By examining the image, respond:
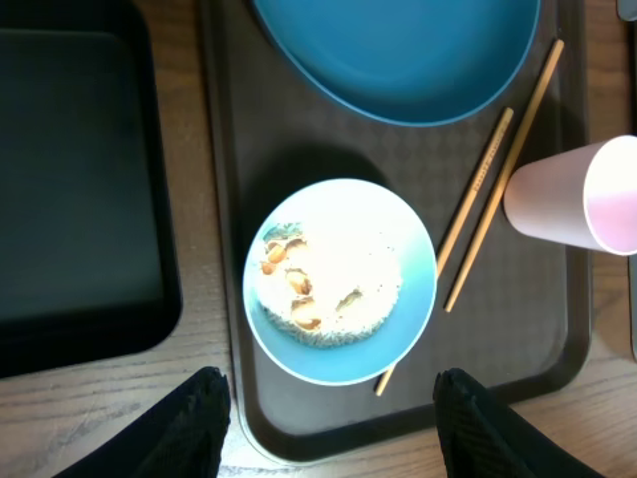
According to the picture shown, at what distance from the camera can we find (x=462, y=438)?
0.07 meters

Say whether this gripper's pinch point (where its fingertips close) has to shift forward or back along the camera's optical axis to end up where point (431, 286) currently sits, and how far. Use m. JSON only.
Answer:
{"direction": "forward", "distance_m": 0.174}

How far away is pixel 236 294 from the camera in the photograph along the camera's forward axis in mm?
271

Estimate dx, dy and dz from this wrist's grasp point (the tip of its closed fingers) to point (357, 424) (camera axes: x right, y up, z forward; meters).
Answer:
(0.026, -0.098, 0.211)

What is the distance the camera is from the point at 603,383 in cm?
38.7

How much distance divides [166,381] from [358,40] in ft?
0.83

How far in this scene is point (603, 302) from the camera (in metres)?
0.38

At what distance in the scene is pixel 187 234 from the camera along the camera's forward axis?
26.7 centimetres

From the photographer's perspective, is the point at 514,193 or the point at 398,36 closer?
the point at 398,36

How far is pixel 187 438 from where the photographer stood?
0.253ft

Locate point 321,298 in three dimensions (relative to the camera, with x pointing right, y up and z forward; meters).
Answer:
(0.002, -0.038, 0.280)

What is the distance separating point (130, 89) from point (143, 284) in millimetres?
114

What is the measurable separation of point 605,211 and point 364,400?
21.9cm

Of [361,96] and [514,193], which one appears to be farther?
[514,193]

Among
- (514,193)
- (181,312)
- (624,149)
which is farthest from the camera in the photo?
(514,193)

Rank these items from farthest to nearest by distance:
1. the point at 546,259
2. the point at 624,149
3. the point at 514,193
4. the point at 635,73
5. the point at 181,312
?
the point at 635,73 → the point at 546,259 → the point at 514,193 → the point at 624,149 → the point at 181,312

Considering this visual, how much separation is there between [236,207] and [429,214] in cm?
14.1

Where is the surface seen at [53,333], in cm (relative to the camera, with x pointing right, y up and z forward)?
(-14.8, -5.3, 24.4)

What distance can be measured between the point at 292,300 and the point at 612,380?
326 millimetres

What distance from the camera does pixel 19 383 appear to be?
24.2cm

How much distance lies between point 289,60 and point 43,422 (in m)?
0.25

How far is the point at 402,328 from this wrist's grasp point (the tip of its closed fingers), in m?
0.19

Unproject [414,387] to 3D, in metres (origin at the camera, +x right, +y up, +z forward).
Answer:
(0.072, -0.111, 0.320)

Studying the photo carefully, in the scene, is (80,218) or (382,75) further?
(382,75)

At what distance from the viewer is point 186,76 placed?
0.860 feet

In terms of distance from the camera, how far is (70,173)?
0.798ft

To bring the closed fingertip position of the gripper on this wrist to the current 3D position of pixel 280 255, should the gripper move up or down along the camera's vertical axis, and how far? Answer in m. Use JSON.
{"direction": "up", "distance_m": 0.024}
